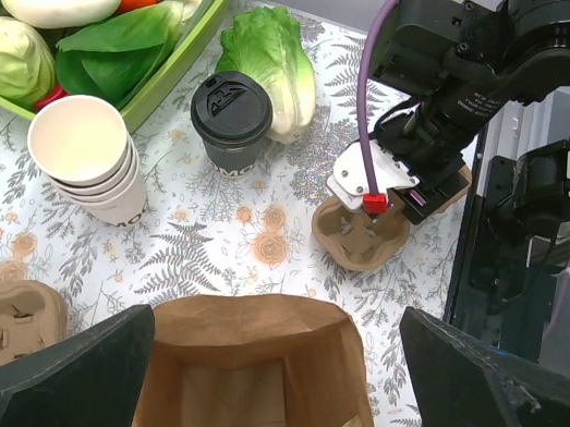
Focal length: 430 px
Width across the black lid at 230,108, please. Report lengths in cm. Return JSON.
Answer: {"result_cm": 8.6}
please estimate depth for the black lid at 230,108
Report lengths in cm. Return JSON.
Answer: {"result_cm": 45.7}
